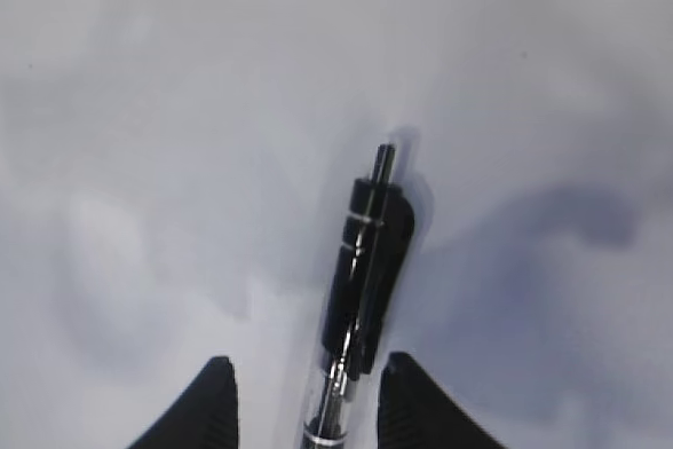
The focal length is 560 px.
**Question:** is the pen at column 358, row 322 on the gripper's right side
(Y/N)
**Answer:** Y

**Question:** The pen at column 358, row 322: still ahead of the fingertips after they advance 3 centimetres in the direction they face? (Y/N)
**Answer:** N

